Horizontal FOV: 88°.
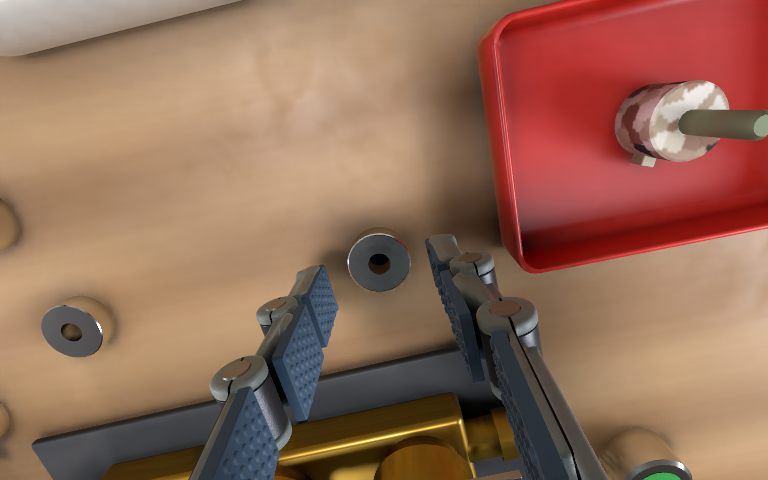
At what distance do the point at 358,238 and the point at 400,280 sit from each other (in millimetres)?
30

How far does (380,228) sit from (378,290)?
3.2cm

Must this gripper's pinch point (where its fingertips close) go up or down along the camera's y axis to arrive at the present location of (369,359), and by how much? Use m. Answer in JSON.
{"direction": "down", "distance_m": 0.047}

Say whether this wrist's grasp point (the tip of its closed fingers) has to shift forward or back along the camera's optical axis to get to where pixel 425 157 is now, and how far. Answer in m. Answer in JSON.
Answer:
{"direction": "forward", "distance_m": 0.029}

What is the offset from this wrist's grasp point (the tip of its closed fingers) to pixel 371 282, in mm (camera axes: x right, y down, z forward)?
(-5, -1, 37)

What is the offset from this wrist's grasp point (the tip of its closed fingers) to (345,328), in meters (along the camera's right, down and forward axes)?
(-0.020, 0.027, 0.059)

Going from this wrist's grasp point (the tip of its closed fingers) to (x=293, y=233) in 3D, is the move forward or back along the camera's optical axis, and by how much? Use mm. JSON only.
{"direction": "forward", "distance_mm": 41}

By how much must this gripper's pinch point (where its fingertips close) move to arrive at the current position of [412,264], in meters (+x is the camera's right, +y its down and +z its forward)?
(0.017, -0.010, 0.047)

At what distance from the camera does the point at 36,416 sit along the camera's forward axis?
0.245 m

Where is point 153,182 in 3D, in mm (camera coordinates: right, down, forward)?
(-116, -29, 201)

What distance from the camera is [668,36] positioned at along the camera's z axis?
178mm

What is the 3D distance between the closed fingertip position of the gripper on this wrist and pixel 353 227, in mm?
52

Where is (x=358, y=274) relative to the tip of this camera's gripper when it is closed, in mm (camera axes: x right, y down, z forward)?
(-11, -5, 35)

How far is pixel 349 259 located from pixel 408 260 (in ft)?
0.097

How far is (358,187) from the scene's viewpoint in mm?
202

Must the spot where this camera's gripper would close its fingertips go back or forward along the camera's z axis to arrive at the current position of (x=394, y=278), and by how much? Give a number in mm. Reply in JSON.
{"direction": "forward", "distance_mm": 36}

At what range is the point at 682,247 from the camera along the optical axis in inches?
8.40

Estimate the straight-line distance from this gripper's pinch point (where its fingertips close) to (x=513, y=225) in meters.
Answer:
0.067

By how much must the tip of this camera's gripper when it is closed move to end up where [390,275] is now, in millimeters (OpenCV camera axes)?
(5, -5, 36)

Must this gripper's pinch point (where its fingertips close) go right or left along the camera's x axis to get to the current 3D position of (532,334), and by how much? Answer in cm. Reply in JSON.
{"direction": "right", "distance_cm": 4.0}
